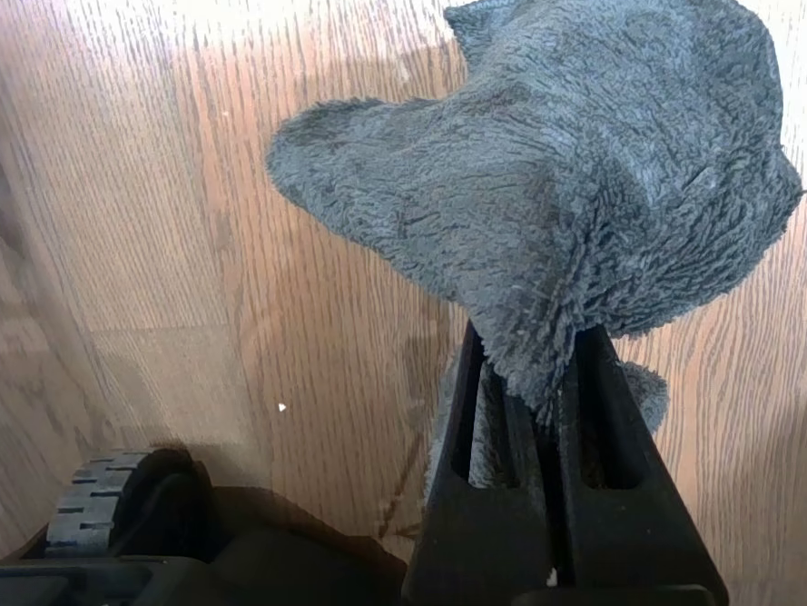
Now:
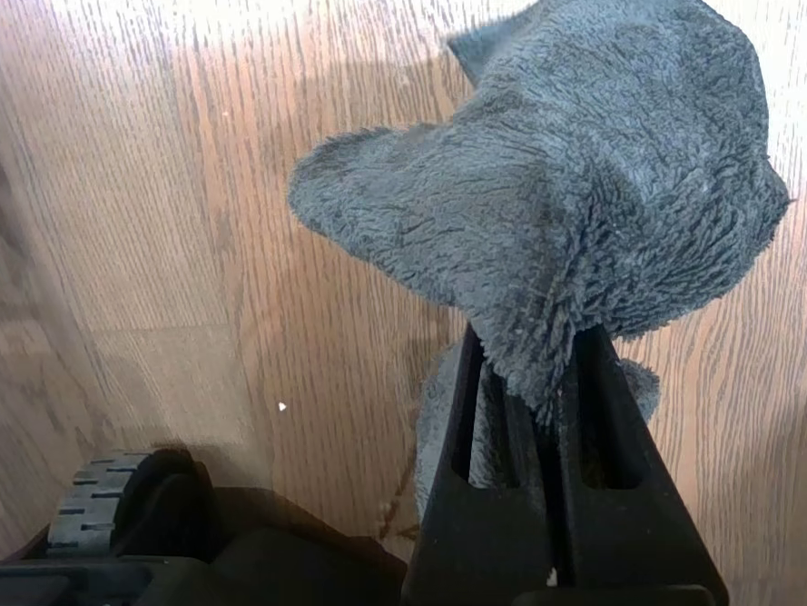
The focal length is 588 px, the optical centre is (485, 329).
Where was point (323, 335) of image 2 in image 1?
[323, 336]
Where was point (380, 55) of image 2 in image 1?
[381, 55]
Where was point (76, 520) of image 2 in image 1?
[75, 518]
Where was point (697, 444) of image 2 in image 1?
[697, 446]
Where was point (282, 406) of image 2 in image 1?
[282, 406]
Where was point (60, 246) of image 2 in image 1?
[59, 246]
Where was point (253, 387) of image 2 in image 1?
[253, 387]
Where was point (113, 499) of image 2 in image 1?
[112, 498]
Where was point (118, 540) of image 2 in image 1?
[117, 539]
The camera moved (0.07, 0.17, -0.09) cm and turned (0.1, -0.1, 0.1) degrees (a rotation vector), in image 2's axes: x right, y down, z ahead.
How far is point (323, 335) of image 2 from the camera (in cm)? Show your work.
Same point in image 1: (323, 336)
Lens distortion: small
Without the rotation = (323, 336) rotated by (-0.1, 0.1, -0.1) degrees = (324, 337)
Shift in y = 337 - 335 = 2 px, too small to triangulate
Depth by eye ≈ 51.4 cm
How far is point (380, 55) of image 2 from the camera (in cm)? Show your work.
Same point in image 1: (381, 55)
Lens distortion: small
Without the rotation = (381, 55) rotated by (-0.1, 0.1, -0.1) degrees = (382, 57)
Shift in x = 382 - 380 = 2 px, too small to triangulate
Depth by eye ≈ 42.6 cm
